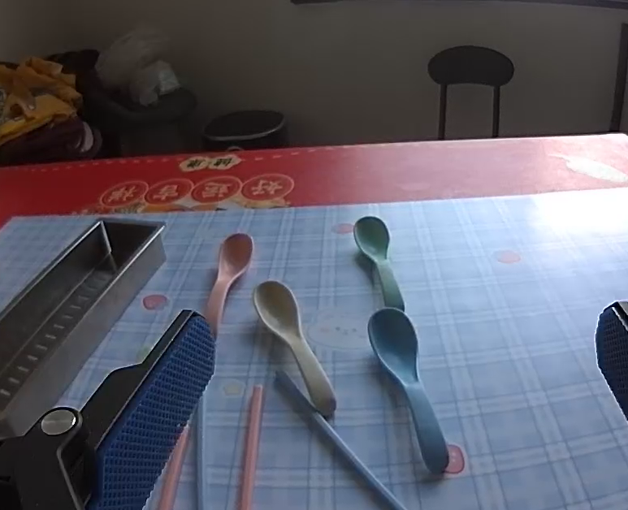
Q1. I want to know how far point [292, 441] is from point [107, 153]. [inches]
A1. roughly 44.2 in

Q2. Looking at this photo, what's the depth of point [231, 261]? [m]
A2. roughly 0.503 m

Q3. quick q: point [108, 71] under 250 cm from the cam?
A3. yes

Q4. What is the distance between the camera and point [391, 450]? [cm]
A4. roughly 31.2 cm

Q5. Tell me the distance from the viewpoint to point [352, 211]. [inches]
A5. roughly 23.5 in

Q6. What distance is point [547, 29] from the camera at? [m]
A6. roughly 1.284 m

